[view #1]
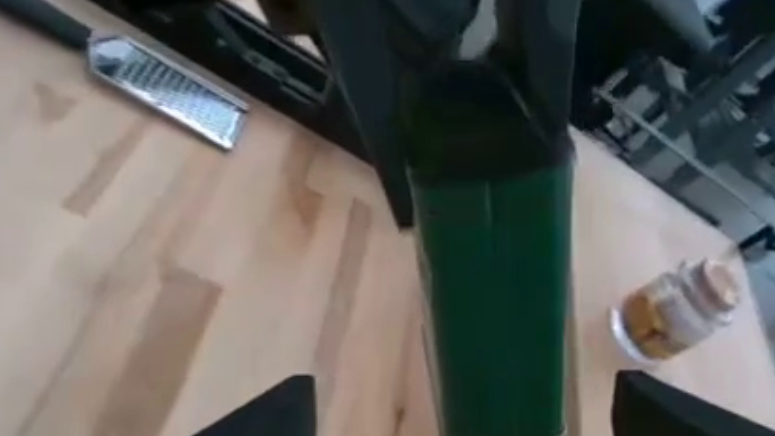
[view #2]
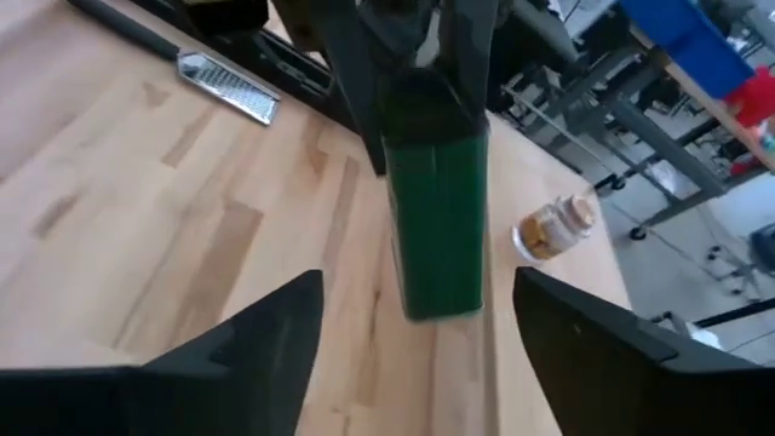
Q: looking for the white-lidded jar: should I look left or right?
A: right
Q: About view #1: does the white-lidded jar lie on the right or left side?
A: right
